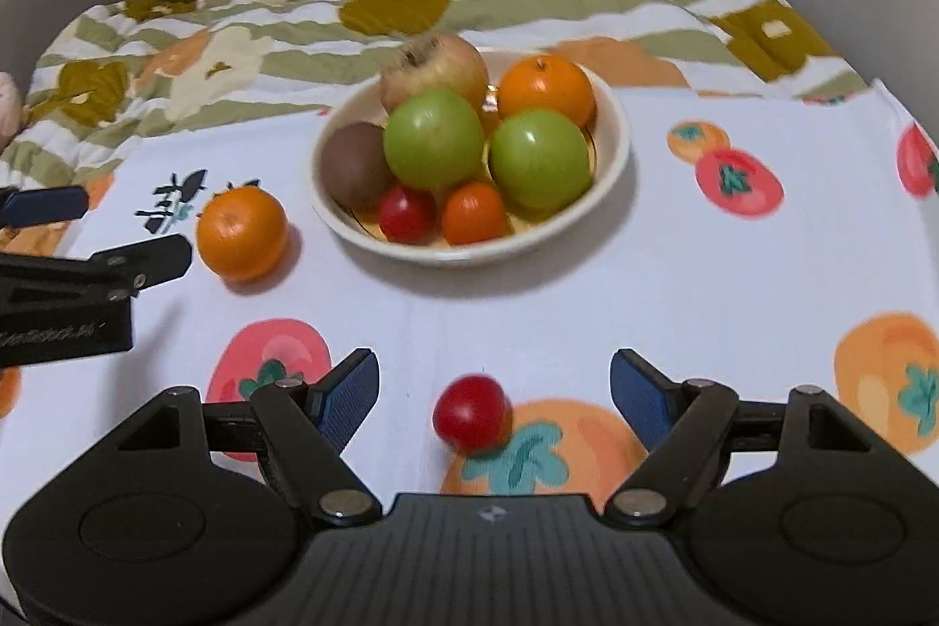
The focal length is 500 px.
**Question:** So if the white persimmon-print cloth at 718,297 were to go to where the cream ceramic bowl at 608,163 is, what's that move in the camera's left/right, up/down and forward/back? I need it in m. Positive means left and down and forward. Return JSON.
**Answer:** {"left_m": 0.053, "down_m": -0.074, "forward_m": 0.036}

**Question:** Which vertical direction in the image is the small red plum-like fruit at 472,412 from the cream ceramic bowl at 608,163? Answer up or down. Return JSON.
**Answer:** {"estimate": "down"}

**Question:** To get to the small red plum-like fruit at 472,412 in this view, which way must the white persimmon-print cloth at 718,297 slide, left or right? Return JSON.
**Answer:** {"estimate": "left"}

**Question:** Based on the image, is the small red plum-like fruit at 472,412 more than 0.05m across? Return JSON.
**Answer:** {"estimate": false}

